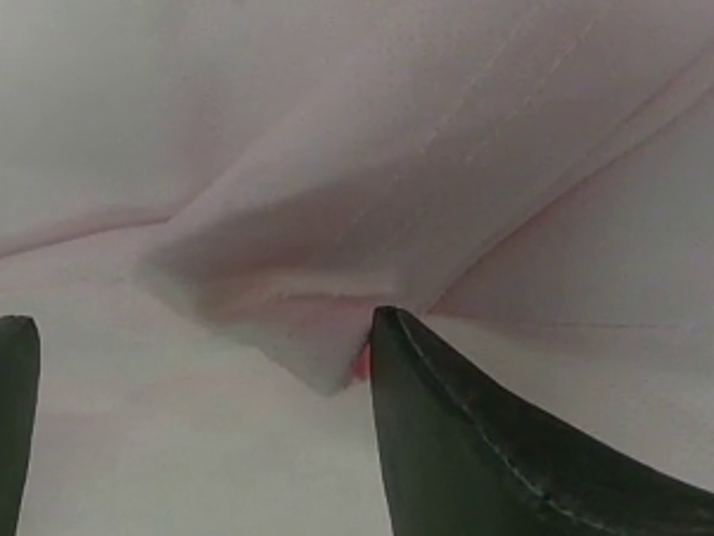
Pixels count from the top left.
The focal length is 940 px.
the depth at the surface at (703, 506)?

0.078 m

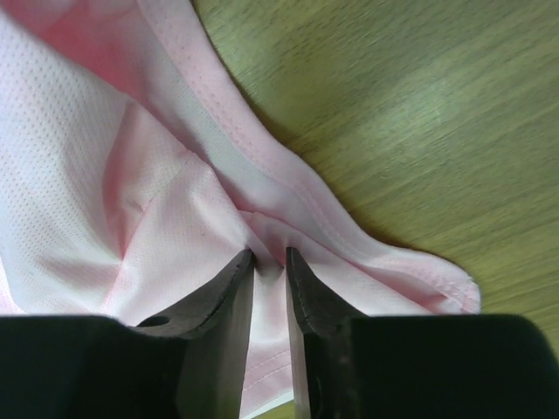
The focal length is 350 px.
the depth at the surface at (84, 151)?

0.117 m

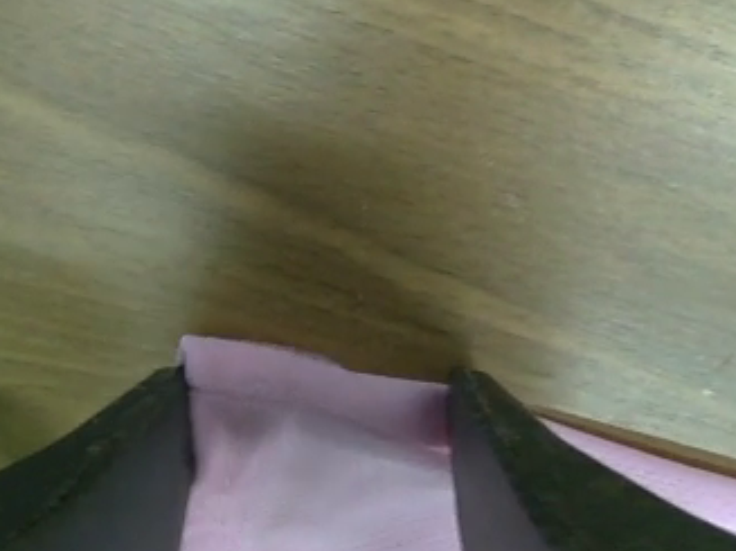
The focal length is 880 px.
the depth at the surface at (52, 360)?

0.152 m

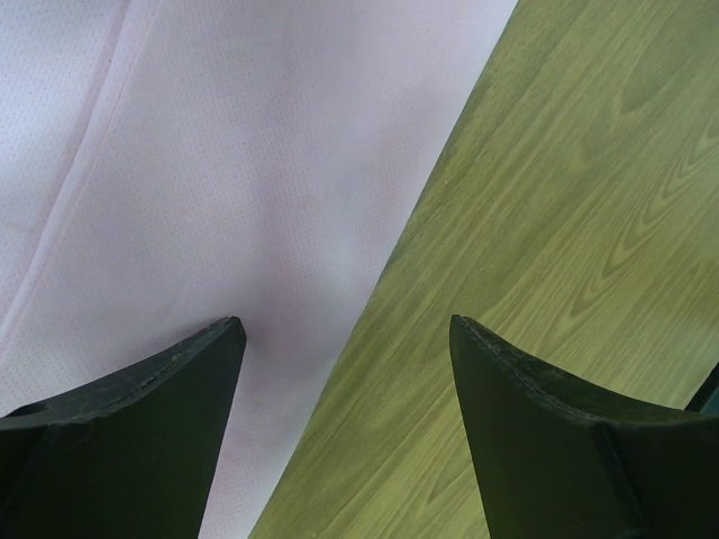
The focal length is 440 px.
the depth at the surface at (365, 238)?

0.167 m

